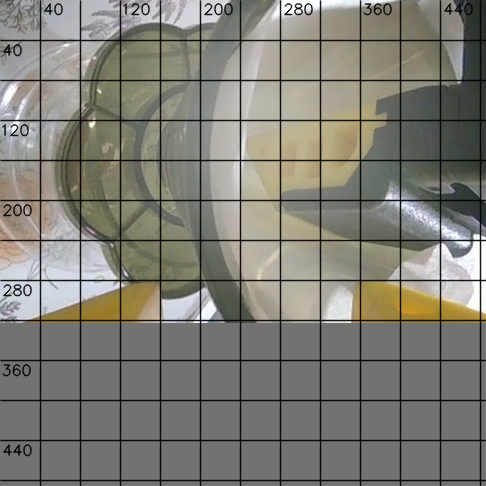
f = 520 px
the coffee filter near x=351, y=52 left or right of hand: right
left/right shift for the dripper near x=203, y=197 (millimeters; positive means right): -10
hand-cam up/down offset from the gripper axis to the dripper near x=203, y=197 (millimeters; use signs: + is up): 20
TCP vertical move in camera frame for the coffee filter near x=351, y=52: up
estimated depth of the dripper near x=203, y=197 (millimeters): 90
